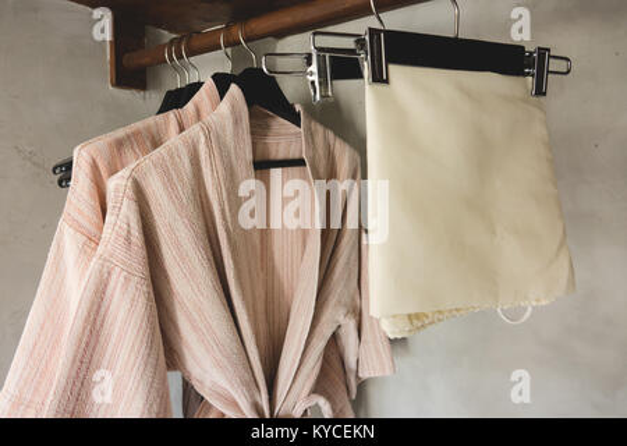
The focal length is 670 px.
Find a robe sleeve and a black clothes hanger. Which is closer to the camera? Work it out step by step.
Robe sleeve: at (113, 351), depth: about 92.4 cm
Black clothes hanger: at (269, 102), depth: about 117.1 cm
Depths: 92.4 < 117.1
Closer: robe sleeve
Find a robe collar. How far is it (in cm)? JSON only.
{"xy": [251, 243], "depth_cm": 110.9}
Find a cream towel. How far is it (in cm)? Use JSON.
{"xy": [461, 197], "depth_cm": 85.4}
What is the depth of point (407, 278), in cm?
81.6
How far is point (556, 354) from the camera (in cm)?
114.0
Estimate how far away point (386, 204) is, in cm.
81.2
